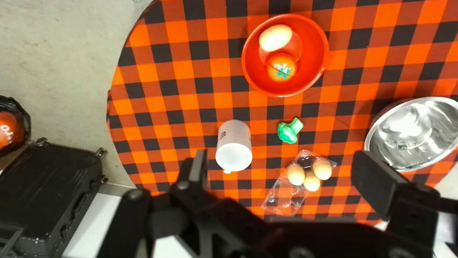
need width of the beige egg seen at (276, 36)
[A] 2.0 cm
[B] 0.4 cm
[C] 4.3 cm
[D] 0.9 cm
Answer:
[C] 4.3 cm
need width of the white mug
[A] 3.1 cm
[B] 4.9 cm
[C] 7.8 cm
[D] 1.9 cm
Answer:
[C] 7.8 cm
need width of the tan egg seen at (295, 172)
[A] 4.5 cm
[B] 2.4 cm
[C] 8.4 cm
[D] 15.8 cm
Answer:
[A] 4.5 cm
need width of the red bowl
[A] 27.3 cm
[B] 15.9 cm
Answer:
[B] 15.9 cm
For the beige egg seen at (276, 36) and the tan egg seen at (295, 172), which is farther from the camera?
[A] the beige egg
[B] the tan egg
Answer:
[B] the tan egg
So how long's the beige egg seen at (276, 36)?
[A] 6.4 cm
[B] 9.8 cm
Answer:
[A] 6.4 cm
